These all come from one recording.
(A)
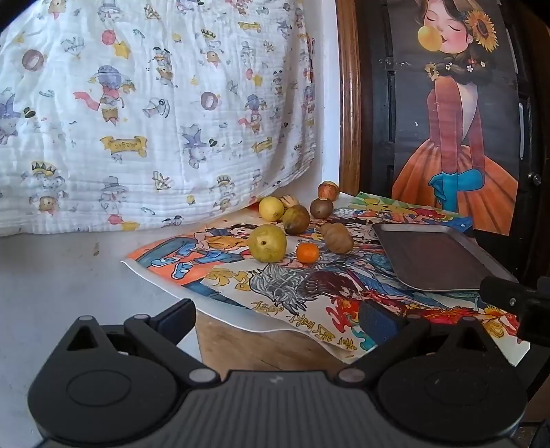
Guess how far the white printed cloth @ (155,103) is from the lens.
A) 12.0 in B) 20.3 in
A)
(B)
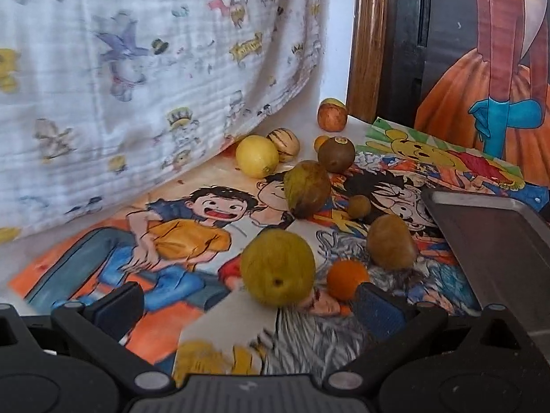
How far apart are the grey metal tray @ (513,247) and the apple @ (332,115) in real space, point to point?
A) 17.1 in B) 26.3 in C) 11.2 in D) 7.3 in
A)
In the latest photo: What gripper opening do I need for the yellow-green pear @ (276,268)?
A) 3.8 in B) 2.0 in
B)
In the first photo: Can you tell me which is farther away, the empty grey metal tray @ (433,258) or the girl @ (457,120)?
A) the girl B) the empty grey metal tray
A)
